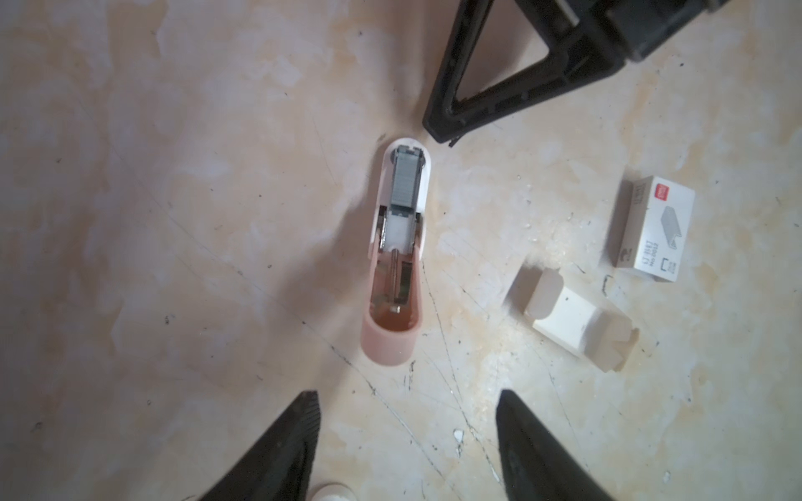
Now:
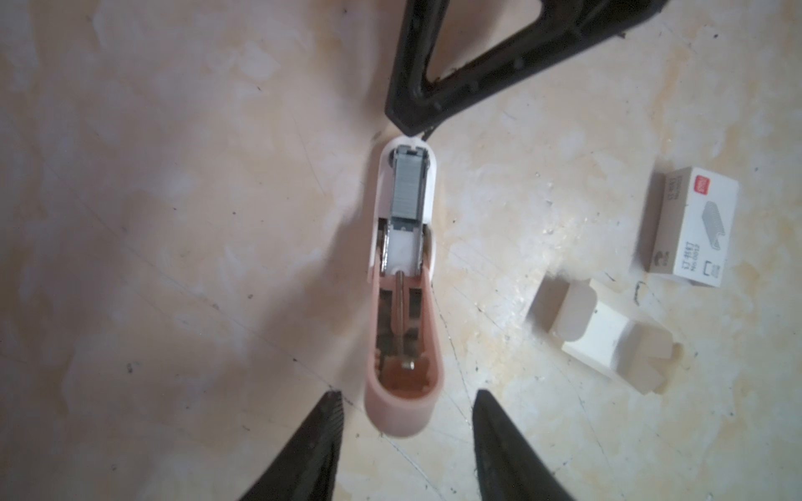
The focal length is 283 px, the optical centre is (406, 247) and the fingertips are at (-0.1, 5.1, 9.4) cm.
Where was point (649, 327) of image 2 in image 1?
[613, 315]
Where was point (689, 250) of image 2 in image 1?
[648, 247]
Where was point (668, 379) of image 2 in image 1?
[626, 359]
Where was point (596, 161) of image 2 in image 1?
[571, 168]
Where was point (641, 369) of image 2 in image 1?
[605, 351]
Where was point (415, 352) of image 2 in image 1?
[403, 307]
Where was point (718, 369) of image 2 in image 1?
[677, 358]
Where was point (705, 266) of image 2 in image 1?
[662, 262]
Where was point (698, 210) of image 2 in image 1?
[657, 213]
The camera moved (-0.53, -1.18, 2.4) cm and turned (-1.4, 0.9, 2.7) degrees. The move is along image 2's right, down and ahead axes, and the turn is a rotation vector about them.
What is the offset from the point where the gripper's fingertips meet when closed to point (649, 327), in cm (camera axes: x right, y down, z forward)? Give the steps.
Match in image 1: (613, 315)
Lens distortion: small
With the camera's turn undone = (613, 315) rotated by (1.4, -0.9, -2.7) degrees = (608, 297)
Shift in x = 608 - 649 = -41 px
Pixels from centre = 608 - 406 = 202 px
Depth = (focal length · move right - pixels from centre · move ahead) / shift = (283 · (-0.53) - 202 · 2.4) / (-41) = (-149.99 - 484.8) / (-41) = -634.79 / (-41) = 15.5 cm
Right of the camera ≈ 13.3 cm
Down from the camera ≈ 4.1 cm
From the fingertips = (right, down, depth) - fingertips = (13.3, 4.1, 15.5) - (-0.1, 5.1, 9.4) = (13.4, -1.0, 6.1) cm
Between the fingers? no
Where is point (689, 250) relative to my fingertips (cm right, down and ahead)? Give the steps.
Match in image 1: (648, 247)
Lens distortion: small
With the camera's turn undone = (648, 247) rotated by (1.4, -0.9, -2.7) degrees = (640, 229)
Shift in x = 640 - 689 = -49 px
Pixels from centre = 640 - 406 = 234 px
Depth = (focal length · move right - pixels from centre · move ahead) / shift = (283 · (-0.53) - 234 · 2.4) / (-49) = (-149.99 - 561.6) / (-49) = -711.59 / (-49) = 14.5 cm
Right of the camera = (x - centre x) · depth / focal length = (689 - 406) · 14.5 / 283 = 14.5 cm
Down from the camera = (y - centre y) · depth / focal length = (250 - 247) · 14.5 / 283 = 0.2 cm
From the fingertips = (right, down, depth) - fingertips = (14.5, 0.2, 14.5) - (-0.1, 5.1, 9.4) = (14.6, -4.9, 5.1) cm
Between the fingers? no
